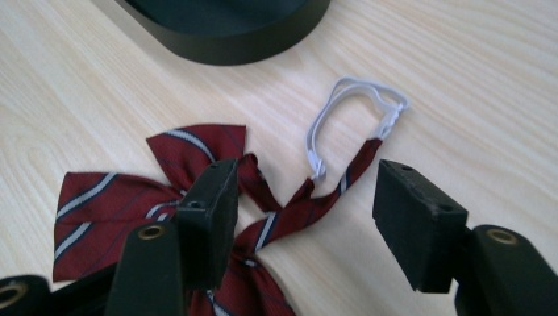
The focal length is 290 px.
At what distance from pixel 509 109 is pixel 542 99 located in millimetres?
22

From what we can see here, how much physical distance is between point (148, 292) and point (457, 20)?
244 millimetres

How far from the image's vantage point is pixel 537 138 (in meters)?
0.170

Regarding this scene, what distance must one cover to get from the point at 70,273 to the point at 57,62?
0.155 meters

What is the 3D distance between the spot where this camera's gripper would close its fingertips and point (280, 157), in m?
0.066

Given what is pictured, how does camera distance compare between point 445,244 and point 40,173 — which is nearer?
point 445,244

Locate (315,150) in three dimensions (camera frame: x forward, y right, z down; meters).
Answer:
(0.176, 0.022, -0.004)

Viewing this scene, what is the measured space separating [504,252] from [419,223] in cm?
1.9

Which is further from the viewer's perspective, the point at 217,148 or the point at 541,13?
the point at 541,13

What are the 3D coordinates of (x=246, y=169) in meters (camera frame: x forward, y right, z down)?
(0.156, -0.017, 0.006)

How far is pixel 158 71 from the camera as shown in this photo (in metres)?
0.204

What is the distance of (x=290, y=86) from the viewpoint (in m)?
0.193

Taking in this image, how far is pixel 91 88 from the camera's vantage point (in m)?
0.203

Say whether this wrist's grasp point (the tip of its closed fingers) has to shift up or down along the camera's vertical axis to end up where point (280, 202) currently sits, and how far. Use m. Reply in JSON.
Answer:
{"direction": "down", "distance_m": 0.020}

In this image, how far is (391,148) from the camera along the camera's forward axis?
0.175 meters

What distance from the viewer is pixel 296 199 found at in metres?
0.156

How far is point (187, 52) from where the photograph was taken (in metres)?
0.195

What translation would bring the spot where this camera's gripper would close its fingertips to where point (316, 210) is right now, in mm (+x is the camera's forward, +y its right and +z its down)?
(42, 12, 22)

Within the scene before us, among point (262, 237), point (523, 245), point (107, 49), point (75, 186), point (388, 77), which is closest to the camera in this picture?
point (523, 245)

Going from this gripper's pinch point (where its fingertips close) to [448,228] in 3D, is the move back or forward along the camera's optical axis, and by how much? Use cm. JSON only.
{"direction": "back", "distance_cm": 4.3}

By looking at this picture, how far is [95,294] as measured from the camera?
6.3cm

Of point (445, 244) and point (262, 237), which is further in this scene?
point (262, 237)

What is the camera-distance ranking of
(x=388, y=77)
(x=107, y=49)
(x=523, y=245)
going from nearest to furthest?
(x=523, y=245) < (x=388, y=77) < (x=107, y=49)

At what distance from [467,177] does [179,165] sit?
0.168 metres

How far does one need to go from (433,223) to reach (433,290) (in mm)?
20

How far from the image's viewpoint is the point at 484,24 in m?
0.198

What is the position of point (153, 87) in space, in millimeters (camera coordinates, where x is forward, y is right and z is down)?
(200, -88, -49)
